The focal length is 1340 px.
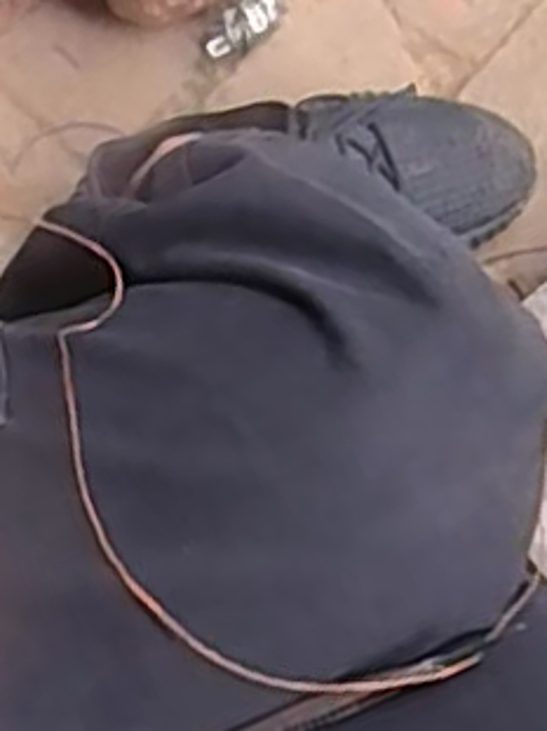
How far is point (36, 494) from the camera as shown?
31.2 centimetres

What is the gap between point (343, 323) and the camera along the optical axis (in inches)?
12.34

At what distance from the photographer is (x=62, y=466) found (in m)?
0.314

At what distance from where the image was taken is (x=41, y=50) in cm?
80.0

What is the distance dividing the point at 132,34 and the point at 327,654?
1.848ft

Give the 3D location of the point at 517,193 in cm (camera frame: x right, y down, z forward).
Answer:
(13.6, -9.6, 75.7)

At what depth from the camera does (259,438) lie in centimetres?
30.7

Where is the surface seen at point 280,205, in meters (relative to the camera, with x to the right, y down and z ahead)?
(0.002, -0.040, 0.335)

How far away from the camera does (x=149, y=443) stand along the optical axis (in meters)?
0.310

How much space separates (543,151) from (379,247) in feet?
1.649

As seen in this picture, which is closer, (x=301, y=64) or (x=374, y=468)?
(x=374, y=468)

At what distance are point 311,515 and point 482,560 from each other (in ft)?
0.145

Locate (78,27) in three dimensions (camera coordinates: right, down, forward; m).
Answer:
(-0.119, -0.208, 0.804)

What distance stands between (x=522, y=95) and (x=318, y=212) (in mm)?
513

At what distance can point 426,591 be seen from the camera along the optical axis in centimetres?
31.9

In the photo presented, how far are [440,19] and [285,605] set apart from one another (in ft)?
1.908

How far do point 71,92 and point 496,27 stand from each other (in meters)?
0.263

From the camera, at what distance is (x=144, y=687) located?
1.040 ft

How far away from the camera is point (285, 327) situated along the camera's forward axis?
320mm
